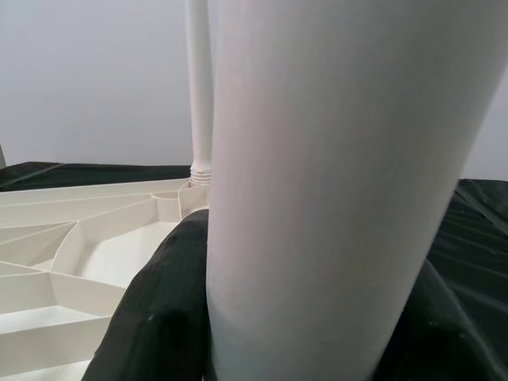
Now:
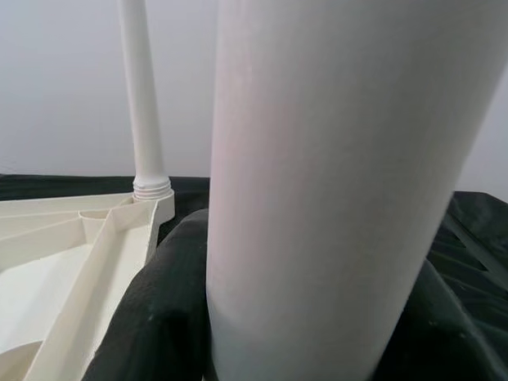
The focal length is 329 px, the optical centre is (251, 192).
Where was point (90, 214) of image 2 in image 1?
[161, 195]
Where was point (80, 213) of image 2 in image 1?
[153, 195]
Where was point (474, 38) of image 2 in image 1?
out of view
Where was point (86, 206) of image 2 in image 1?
[154, 189]
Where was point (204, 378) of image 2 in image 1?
on the gripper
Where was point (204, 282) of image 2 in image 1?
on the gripper
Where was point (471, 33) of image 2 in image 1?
out of view
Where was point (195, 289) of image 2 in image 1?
on the gripper
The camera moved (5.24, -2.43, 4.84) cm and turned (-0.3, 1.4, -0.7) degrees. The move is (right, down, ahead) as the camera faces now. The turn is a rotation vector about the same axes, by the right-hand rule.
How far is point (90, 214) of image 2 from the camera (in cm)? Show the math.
In image 1: (161, 195)
Lens distortion: small
Corrected for the turn = (161, 195) rotated by (0.3, -1.4, 0.7) degrees = (152, 192)
Shift in x = 152 - 90 = 62 px
Pixels from centre = 152 - 251 = -99 px
Depth = (focal length · move right - pixels from centre · move ahead) / shift = (329 · 5.24 - (-99) · 4.84) / 62 = (1723.96 - (-479.16)) / 62 = 2203.12 / 62 = 35.5 cm
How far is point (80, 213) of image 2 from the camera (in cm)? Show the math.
In image 1: (153, 195)
Lens distortion: small
Corrected for the turn = (153, 195) rotated by (0.3, -1.4, 0.7) degrees = (144, 192)
Shift in x = 144 - 80 = 64 px
Pixels from centre = 144 - 251 = -107 px
Depth = (focal length · move right - pixels from centre · move ahead) / shift = (329 · 5.24 - (-107) · 4.84) / 64 = (1723.96 - (-517.88)) / 64 = 2241.84 / 64 = 35.0 cm
